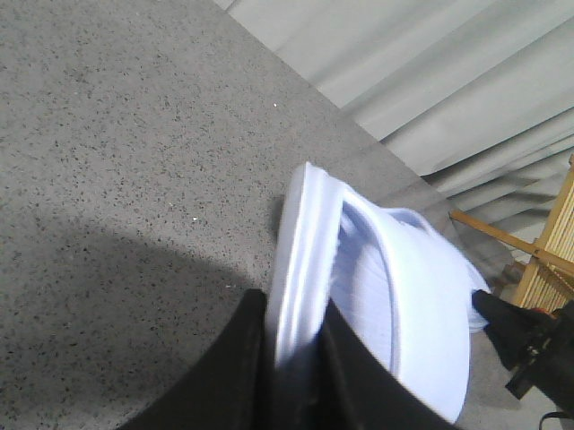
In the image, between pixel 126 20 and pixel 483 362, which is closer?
pixel 126 20

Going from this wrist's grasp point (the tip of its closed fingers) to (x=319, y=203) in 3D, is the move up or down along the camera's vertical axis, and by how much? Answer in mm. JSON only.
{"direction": "up", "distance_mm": 31}

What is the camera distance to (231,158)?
436 millimetres

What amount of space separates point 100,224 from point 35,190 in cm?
4.3

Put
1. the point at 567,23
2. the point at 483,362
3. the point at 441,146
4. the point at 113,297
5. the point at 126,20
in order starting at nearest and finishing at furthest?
1. the point at 113,297
2. the point at 126,20
3. the point at 567,23
4. the point at 483,362
5. the point at 441,146

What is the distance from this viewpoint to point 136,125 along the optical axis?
13.96 inches

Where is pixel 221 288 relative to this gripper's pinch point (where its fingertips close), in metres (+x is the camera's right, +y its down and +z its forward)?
(-0.052, 0.040, 0.239)

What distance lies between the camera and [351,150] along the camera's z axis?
69.1 cm

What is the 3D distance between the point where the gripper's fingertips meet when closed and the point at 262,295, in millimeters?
13

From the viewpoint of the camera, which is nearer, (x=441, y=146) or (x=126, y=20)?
(x=126, y=20)

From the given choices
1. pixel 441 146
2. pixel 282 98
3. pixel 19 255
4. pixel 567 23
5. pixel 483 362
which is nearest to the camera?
pixel 19 255

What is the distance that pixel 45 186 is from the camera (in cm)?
27.4

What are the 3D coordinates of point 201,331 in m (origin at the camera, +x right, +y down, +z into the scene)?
(-0.062, 0.098, 0.321)

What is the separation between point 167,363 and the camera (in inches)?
11.41

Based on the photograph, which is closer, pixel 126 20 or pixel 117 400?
pixel 117 400

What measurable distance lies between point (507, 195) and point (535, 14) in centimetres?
52.4

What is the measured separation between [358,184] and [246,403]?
1.978 feet

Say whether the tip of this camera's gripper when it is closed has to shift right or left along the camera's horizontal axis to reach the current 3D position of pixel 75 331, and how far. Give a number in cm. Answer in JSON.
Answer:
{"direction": "left", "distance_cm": 12.0}

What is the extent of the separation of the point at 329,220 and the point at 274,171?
14.99 inches

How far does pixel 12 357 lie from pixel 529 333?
1.438 feet

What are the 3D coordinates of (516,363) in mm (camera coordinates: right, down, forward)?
(223, 162, 435)

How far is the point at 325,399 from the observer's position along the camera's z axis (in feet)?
0.26

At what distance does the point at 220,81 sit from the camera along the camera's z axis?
0.48 m

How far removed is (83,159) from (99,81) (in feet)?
0.24

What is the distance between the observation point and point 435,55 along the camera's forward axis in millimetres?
687

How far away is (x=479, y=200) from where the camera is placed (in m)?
1.06

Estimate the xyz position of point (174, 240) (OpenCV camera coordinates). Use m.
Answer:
(-0.086, 0.033, 0.336)
